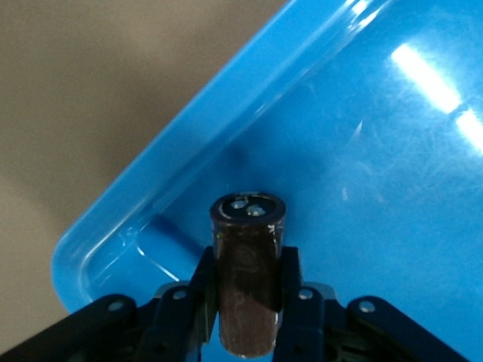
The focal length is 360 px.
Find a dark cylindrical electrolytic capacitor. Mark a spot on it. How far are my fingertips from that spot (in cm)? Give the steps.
Where the fingertips would meet: at (251, 280), depth ≈ 16.4 cm
Dark cylindrical electrolytic capacitor: at (246, 279), depth ≈ 13.2 cm
Ahead = object depth - fingertip depth = 13.2 - 16.4 = -3.2 cm
Right of the fingertips ≈ 0.1 cm
Down from the fingertips ≈ -1.3 cm
Total distance = √(ahead² + right² + down²) = √((-3.2)² + 0.1² + (-1.3)²) = 3.5 cm
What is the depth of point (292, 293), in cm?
11.9
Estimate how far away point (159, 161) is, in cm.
11.7
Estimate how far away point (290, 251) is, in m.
0.15
